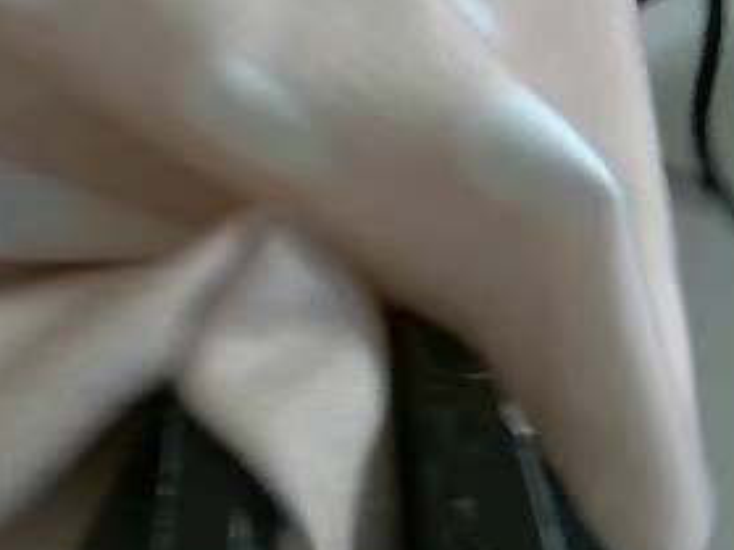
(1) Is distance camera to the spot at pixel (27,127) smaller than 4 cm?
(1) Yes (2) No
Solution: (2) No
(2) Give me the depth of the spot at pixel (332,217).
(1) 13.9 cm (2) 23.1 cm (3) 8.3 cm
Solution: (3) 8.3 cm
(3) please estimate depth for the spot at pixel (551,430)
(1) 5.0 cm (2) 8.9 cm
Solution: (2) 8.9 cm
